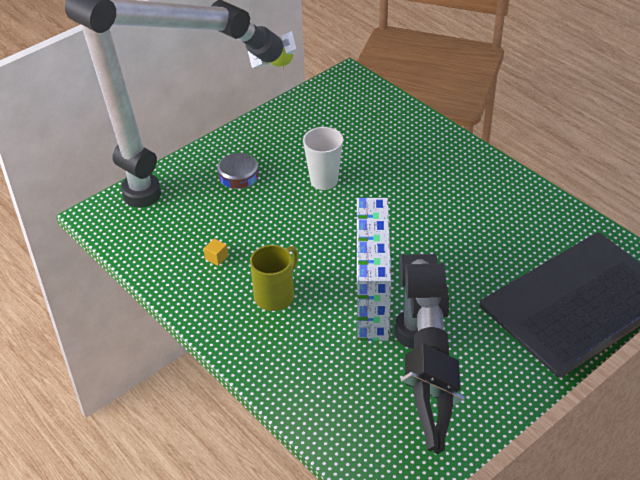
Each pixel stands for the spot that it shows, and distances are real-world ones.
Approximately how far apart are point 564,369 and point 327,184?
2.124 ft

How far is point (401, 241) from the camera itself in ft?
6.552

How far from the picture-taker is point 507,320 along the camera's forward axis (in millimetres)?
1830

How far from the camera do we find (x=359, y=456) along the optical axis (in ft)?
5.407

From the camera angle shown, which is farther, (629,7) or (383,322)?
(629,7)

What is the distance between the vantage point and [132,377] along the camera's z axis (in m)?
2.861

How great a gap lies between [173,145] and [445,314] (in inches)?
41.12

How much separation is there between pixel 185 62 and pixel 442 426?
1.189 metres

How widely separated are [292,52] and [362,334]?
0.743 m

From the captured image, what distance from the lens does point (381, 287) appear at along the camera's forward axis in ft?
5.636

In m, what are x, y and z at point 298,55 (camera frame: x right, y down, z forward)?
(-0.056, -0.478, 2.612)

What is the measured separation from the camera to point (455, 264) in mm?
1949

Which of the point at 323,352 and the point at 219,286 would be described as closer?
the point at 323,352

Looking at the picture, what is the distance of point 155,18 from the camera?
6.134ft

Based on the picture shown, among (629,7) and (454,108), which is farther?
(629,7)

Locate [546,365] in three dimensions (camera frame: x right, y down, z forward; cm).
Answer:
(39.6, 21.9, 176.2)

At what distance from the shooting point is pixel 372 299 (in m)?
1.740

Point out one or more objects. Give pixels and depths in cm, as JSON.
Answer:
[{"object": "can", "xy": [238, 170], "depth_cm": 210.8}, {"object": "mug", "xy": [273, 285], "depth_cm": 182.7}]
